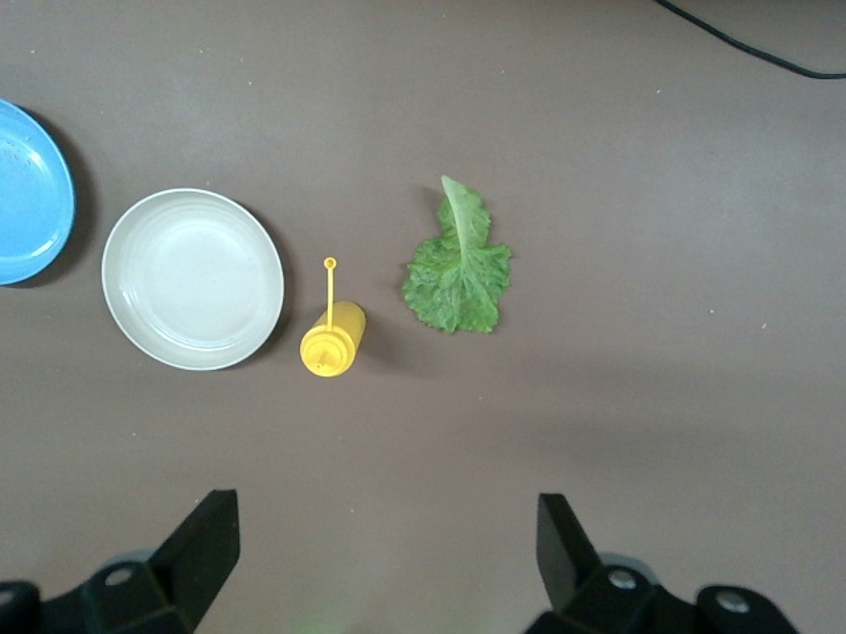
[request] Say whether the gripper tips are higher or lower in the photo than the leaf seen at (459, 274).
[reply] Lower
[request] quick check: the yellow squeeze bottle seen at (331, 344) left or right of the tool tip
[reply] left
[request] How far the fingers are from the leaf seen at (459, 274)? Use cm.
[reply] 41
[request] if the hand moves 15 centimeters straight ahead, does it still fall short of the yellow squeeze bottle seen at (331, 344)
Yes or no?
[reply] Yes
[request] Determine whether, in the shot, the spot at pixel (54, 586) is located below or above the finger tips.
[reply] Below
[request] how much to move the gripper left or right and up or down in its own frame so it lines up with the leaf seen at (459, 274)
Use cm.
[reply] 5 right, 6 up
